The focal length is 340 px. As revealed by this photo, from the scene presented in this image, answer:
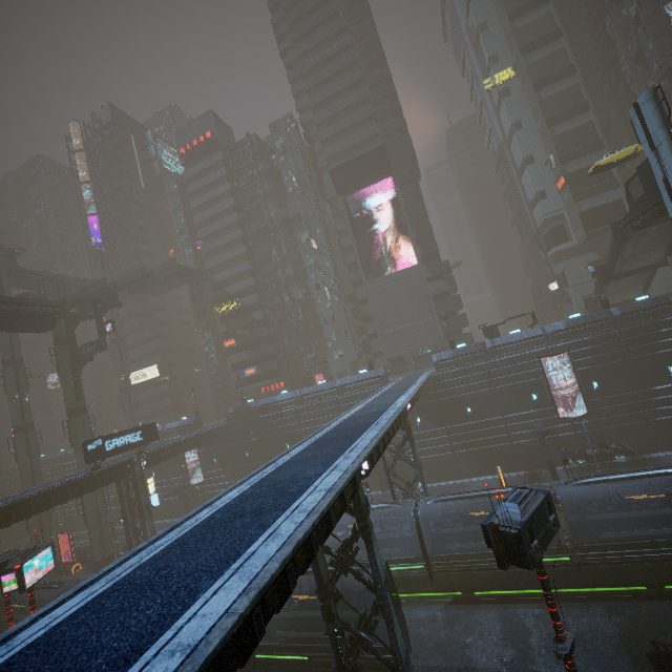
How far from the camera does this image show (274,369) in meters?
56.4

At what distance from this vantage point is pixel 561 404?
3438 cm

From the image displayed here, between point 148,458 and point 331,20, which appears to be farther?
point 331,20

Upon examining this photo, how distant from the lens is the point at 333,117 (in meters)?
51.8

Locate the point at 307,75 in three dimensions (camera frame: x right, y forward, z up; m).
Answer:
(-4.59, 53.41, 41.47)

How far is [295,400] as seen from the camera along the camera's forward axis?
44781 millimetres

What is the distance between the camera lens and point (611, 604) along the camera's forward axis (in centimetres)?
1850

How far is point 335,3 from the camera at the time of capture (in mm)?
51656

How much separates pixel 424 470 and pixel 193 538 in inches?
1388

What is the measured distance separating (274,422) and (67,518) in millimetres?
46150

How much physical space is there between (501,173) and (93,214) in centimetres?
8525

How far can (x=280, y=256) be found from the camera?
57750 millimetres

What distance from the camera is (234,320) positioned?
194 feet

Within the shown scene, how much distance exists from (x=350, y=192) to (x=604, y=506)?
49183 millimetres

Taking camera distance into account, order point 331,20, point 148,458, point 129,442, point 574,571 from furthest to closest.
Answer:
point 331,20, point 148,458, point 129,442, point 574,571

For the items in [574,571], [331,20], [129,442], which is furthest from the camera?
[331,20]

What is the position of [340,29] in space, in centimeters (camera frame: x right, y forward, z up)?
(72, 5144, 4686)

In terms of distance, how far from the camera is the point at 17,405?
44.8 metres

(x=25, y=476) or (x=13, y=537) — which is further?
(x=13, y=537)

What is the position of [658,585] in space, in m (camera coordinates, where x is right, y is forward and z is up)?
(17.79, 18.52, -13.74)

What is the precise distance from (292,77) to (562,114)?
44967 mm

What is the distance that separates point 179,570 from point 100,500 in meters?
45.4

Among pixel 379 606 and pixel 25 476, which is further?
pixel 25 476
